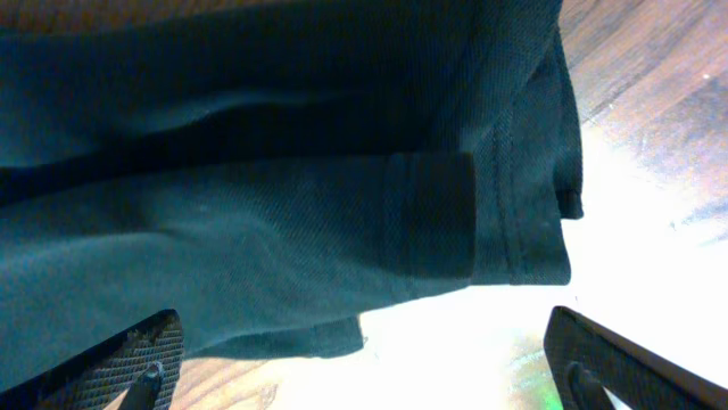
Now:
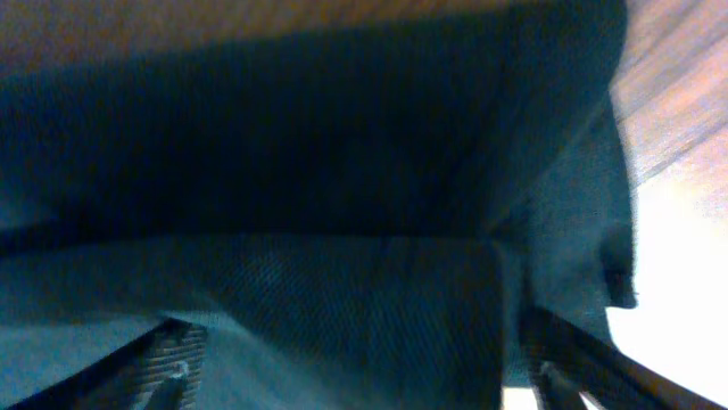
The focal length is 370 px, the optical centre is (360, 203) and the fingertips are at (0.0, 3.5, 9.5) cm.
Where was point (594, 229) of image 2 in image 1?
[548, 157]
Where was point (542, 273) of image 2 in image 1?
[508, 193]
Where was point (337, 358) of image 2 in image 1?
[360, 234]
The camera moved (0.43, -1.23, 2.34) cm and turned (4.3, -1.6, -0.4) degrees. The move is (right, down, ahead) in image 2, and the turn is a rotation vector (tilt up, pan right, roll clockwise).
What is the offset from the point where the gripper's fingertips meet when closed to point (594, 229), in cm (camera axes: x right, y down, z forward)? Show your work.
Match in image 1: (548, 157)
Lens distortion: small
With the camera's turn undone = (548, 157) rotated by (-4.3, 1.6, 0.4) degrees = (560, 186)
Disparity in y = 186 - 229 = -43 px
Pixels from centre = 186 - 203 = -17 px
Depth = (focal length × move down - pixels from centre × move ahead) / disparity = (370 × (-1.23) - (-17) × 2.34) / (-43) = (-455.1 - (-39.78)) / (-43) = -415.32 / (-43) = 9.7 cm
Right of the camera = (x - centre x) × depth / focal length = (594 - 360) × 9.7 / 370 = 6.1 cm
Down from the camera = (y - centre y) × depth / focal length = (229 - 203) × 9.7 / 370 = 0.7 cm
Offset = (right, down, depth) - fingertips = (6.1, 0.7, 9.7) - (0.0, 3.5, 9.5) = (6.1, -2.8, 0.2) cm
Between the fingers? no
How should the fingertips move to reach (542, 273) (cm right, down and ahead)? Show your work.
Match in image 1: (508, 193)
Lens distortion: small
With the camera's turn undone = (508, 193) rotated by (-4.3, 1.6, 0.4) degrees = (520, 222)
Disparity in y = 222 - 273 = -51 px
Pixels from centre = 222 - 203 = 19 px
Depth = (focal length × move down - pixels from centre × move ahead) / disparity = (370 × (-1.23) - 19 × 2.34) / (-51) = (-455.1 - 44.46) / (-51) = -499.56 / (-51) = 9.8 cm
Right of the camera = (x - centre x) × depth / focal length = (542 - 360) × 9.8 / 370 = 4.8 cm
Down from the camera = (y - centre y) × depth / focal length = (273 - 203) × 9.8 / 370 = 1.9 cm
Offset = (right, down, depth) - fingertips = (4.8, 1.9, 9.8) - (0.0, 3.5, 9.5) = (4.8, -1.6, 0.3) cm
Between the fingers? maybe
